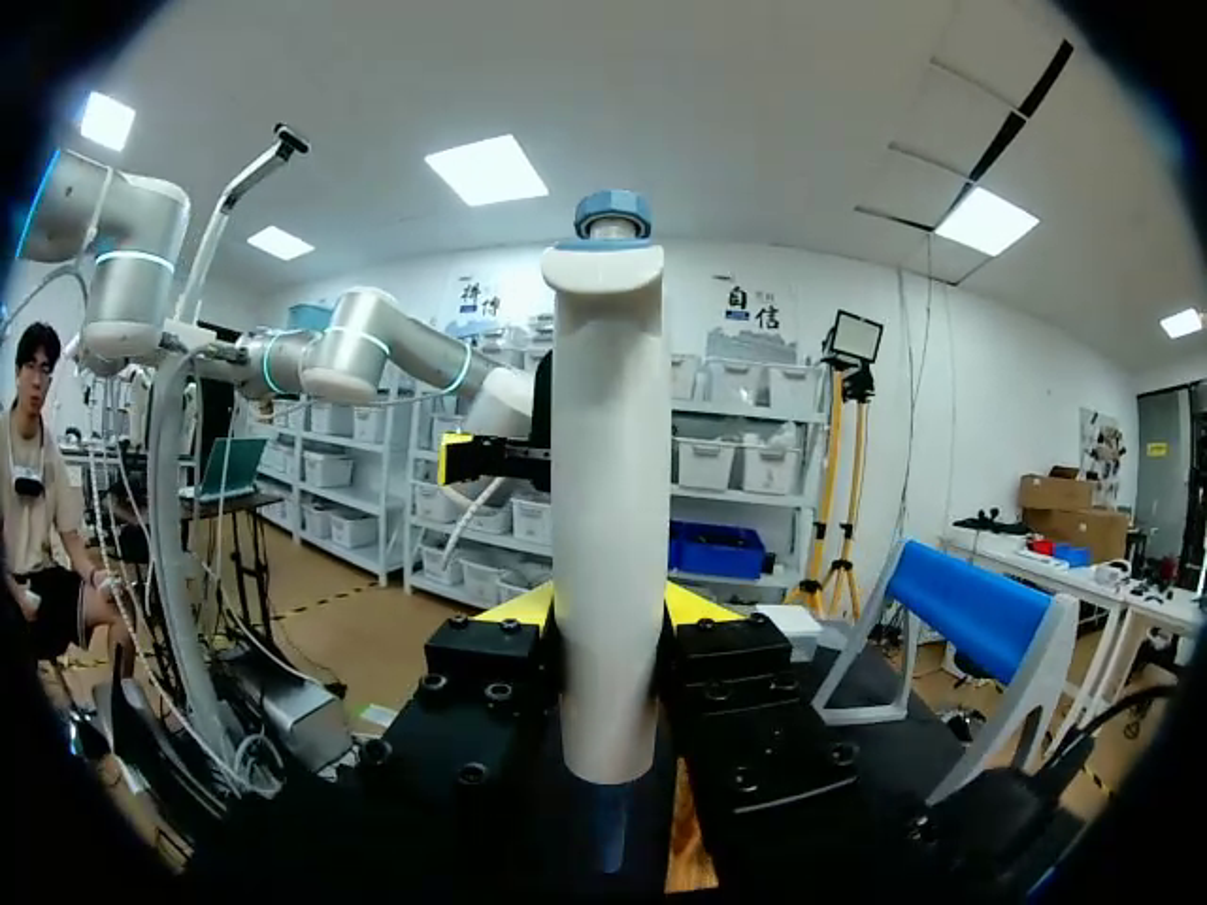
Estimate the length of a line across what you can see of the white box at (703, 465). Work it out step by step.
Real size ≈ 22.5 cm
Edges: (702, 486), (706, 439)
Size in the image = √((706 − 702)² + (486 − 439)²) = 47 px
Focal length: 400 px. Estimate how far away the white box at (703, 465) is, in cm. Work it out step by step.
Depth = focal length × real size ÷ size in the image = 400 × 22.5 ÷ 47 = 191.5 cm
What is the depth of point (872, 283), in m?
2.24
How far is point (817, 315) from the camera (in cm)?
231.9
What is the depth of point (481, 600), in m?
2.12
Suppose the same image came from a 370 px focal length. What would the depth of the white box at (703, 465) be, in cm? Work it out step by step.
Depth = focal length × real size ÷ size in the image = 370 × 22.5 ÷ 47 = 177.1 cm
